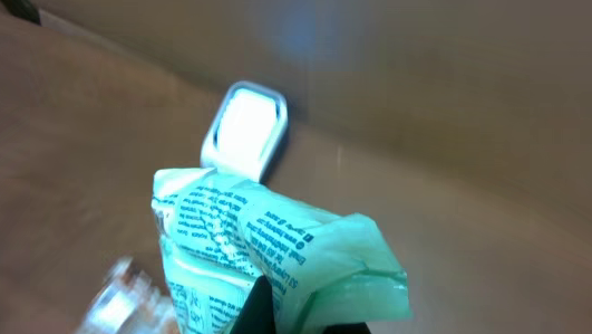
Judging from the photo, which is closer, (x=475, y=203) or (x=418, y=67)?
(x=418, y=67)

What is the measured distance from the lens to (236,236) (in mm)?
107

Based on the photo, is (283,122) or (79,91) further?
(79,91)

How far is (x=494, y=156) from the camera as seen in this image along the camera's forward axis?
0.46 m

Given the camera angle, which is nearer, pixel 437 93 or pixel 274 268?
pixel 274 268

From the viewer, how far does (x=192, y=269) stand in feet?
0.40

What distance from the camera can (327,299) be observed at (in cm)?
7.4

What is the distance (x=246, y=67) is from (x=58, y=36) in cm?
41.2

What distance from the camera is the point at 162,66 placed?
0.64m

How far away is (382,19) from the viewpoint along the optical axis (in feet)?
1.19

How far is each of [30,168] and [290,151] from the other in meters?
0.39

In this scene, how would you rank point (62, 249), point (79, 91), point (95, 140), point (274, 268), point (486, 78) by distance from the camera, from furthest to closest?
1. point (79, 91)
2. point (95, 140)
3. point (62, 249)
4. point (486, 78)
5. point (274, 268)

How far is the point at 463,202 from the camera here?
48.7 cm

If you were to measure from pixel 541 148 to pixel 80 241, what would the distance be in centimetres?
59.5

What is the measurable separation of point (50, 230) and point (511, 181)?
634 mm

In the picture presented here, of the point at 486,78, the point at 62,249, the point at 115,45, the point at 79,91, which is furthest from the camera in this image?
the point at 115,45

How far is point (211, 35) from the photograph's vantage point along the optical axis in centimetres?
52.4

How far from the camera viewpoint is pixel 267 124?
0.47m

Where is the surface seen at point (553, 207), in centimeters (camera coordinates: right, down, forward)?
(35.2, 5.5, 47.5)

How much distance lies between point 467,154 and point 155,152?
1.479ft

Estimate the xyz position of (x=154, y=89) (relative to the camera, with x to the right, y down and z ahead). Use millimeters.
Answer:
(-237, -129, 616)

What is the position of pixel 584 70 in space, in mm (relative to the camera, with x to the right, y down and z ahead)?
(259, -86, 309)

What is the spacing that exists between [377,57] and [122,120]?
416 millimetres
